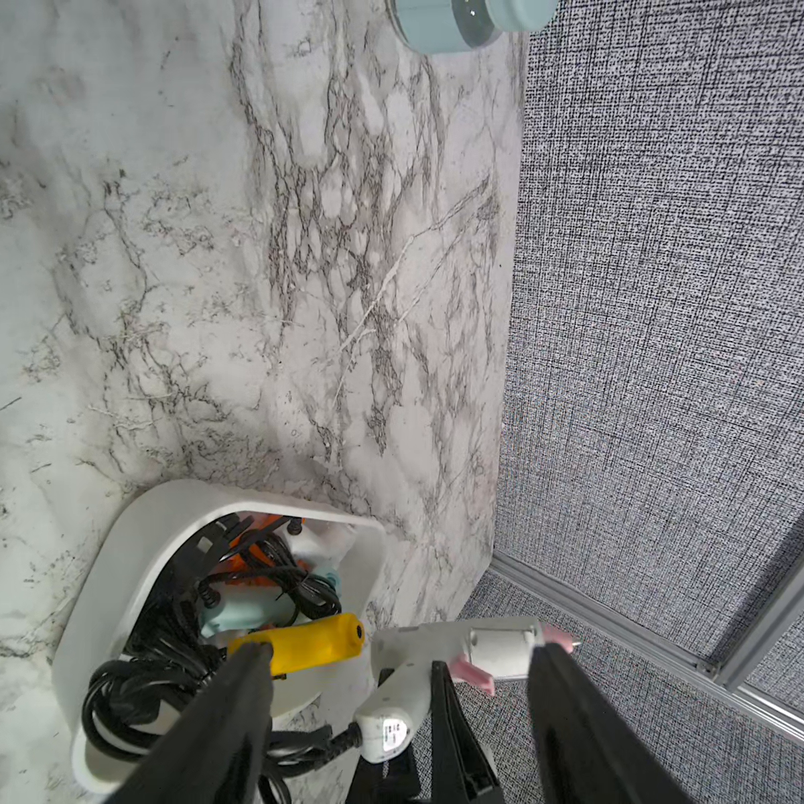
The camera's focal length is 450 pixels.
To put a marker next to the white glue gun seen at (484, 648) on the side nearest the yellow glue gun seen at (327, 640), should it go on the left or right of the white glue gun seen at (484, 648) in the photo?
left

To approach the yellow glue gun seen at (327, 640) from the side away from the white glue gun seen at (484, 648), do I come in from the left or right, in the camera view?
left

Trimming the picture strip by strip from its top, does the teal-capped jar survive longer than the yellow glue gun seen at (327, 640)?
no

